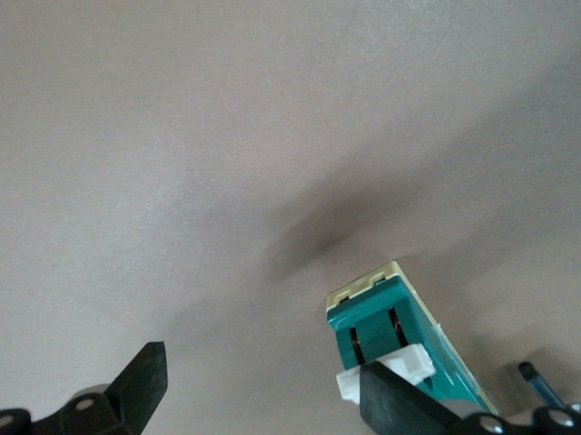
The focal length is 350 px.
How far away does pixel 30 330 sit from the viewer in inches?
9.85

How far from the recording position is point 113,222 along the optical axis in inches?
8.33

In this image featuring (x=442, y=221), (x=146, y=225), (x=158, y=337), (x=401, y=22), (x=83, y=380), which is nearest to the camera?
(x=401, y=22)

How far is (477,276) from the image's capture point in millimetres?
187

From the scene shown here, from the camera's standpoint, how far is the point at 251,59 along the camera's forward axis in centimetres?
17.1

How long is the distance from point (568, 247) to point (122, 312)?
26.3cm

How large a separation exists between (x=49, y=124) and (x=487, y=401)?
0.985 feet

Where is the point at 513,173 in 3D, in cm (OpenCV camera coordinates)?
(10.6, -2.2, 16.8)

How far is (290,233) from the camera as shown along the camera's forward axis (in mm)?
196

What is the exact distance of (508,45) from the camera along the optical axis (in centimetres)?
15.2

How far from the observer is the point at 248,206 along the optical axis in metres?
0.195

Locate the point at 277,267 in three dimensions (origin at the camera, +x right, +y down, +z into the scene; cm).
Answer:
(-0.9, 2.8, 20.4)

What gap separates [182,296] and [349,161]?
0.433 feet

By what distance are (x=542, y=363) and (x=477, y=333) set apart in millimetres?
41

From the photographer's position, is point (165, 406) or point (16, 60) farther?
point (165, 406)

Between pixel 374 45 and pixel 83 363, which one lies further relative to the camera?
pixel 83 363

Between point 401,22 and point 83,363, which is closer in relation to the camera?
point 401,22

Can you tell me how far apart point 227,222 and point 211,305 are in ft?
0.188

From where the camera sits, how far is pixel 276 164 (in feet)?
0.607

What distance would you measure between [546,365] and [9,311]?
1.145ft

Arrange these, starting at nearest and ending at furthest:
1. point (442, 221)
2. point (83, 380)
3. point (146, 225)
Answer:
point (442, 221) → point (146, 225) → point (83, 380)

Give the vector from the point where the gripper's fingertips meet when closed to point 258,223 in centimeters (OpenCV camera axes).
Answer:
(-0.8, -5.7, 3.3)

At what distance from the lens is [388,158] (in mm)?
175

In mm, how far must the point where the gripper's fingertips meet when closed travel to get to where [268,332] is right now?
56

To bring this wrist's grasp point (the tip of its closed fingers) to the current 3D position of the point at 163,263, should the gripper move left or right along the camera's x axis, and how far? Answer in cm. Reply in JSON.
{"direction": "left", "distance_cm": 6.8}

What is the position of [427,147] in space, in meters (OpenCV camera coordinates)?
(0.065, -0.035, 0.171)

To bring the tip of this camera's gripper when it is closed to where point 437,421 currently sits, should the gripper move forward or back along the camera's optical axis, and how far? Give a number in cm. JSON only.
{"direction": "back", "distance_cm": 7.0}
